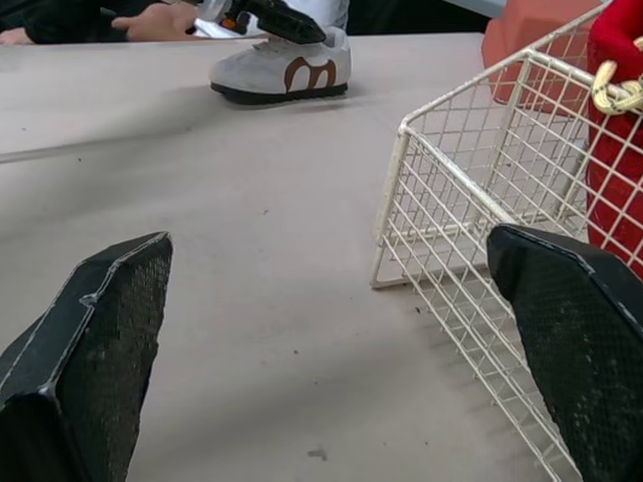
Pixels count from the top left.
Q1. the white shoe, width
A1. The white shoe measures 6.0 cm across.

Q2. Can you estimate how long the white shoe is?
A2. End to end, the white shoe spans about 14.4 cm.

